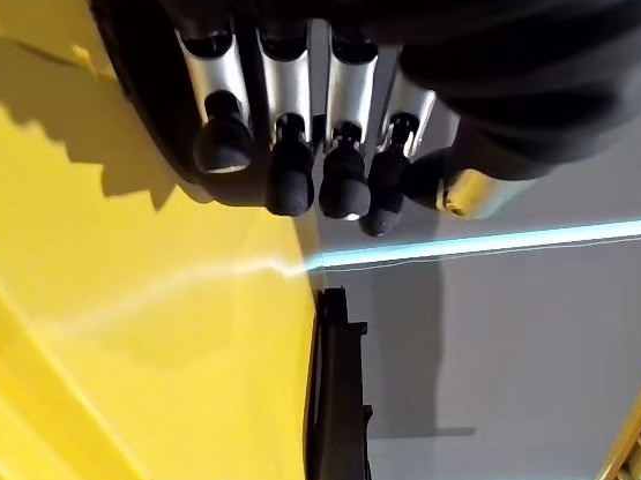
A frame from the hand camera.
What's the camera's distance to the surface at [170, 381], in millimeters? 105 mm
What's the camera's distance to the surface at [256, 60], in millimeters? 98 mm
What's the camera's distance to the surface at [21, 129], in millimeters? 66 mm
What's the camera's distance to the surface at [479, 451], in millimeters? 1356 mm
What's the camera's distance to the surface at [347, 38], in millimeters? 91 mm
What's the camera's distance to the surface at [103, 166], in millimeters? 87 mm
